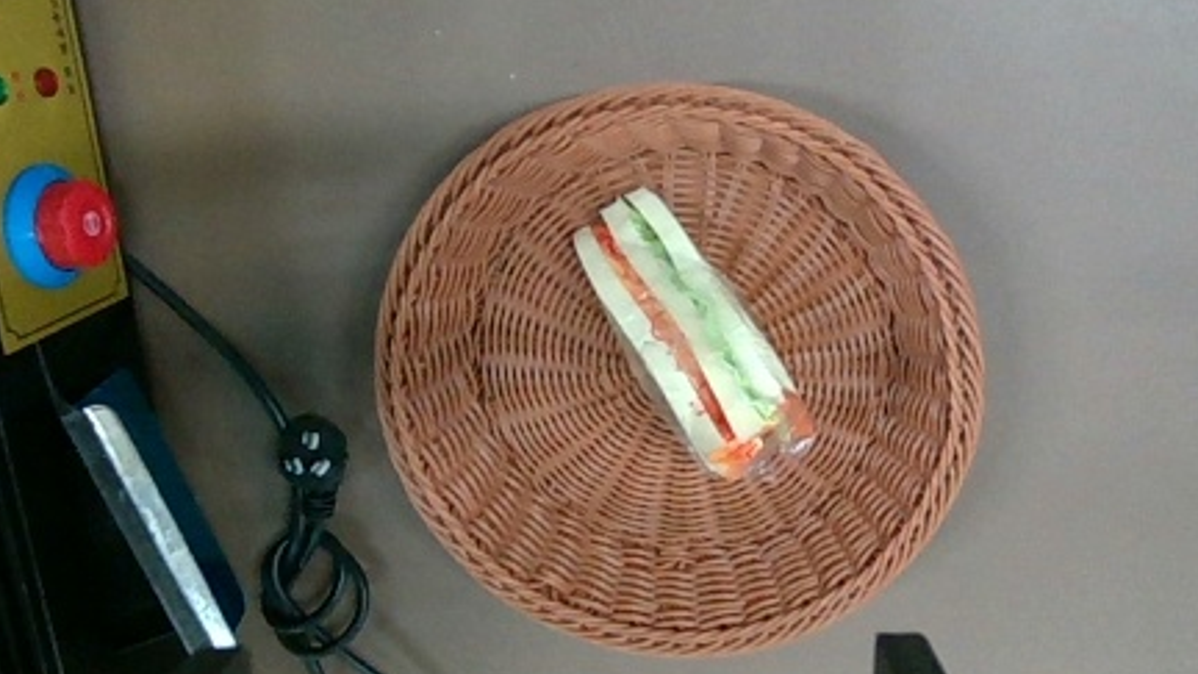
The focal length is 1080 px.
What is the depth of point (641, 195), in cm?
52.7
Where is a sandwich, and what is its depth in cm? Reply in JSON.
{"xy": [694, 328], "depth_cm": 47.8}
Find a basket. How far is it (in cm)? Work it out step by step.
Position in the image: (514, 497)
Edges: (375, 370), (983, 370)
Span in pixels = 983 - 375 = 608 px
True span ≈ 29.3 cm
Depth = focal length × true span / span in pixels = 1080 × 29.3 / 608 = 52.0 cm
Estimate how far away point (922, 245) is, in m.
0.496
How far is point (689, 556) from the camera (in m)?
0.578
